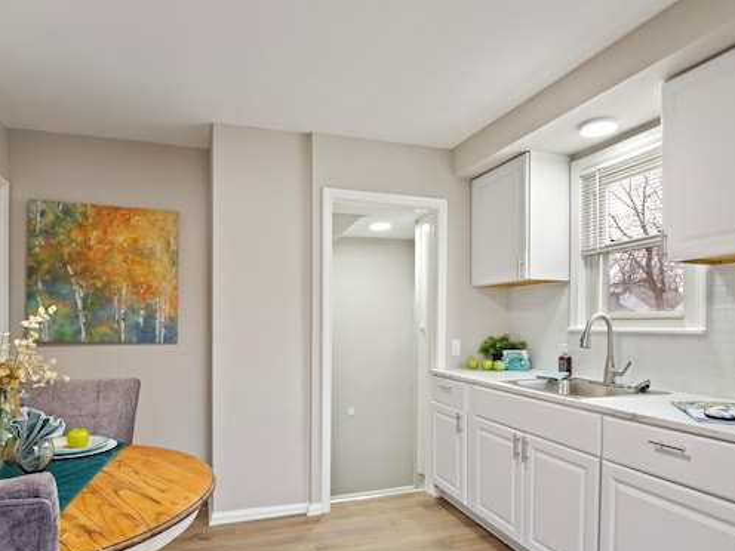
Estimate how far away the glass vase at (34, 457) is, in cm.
148.4
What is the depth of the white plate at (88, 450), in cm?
181.1
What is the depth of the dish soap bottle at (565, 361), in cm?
289.6
